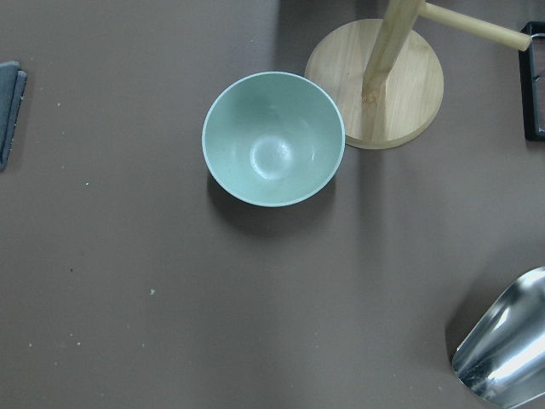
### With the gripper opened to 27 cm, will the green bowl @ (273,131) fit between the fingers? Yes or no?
Yes

